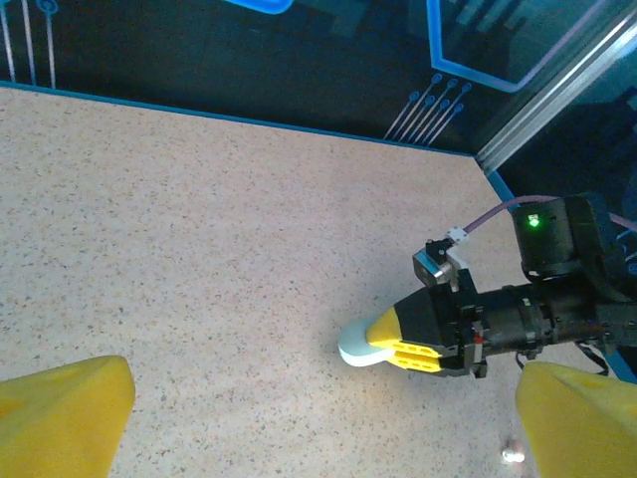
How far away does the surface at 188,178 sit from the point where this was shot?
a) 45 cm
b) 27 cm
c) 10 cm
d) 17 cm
a
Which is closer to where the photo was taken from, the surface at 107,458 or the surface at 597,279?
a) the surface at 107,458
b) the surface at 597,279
a
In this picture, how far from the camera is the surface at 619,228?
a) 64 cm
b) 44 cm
a
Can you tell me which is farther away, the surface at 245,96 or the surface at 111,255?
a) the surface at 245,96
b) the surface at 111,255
a
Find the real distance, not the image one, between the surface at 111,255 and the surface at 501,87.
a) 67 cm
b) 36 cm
a
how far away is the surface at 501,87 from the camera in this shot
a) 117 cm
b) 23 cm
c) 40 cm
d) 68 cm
d
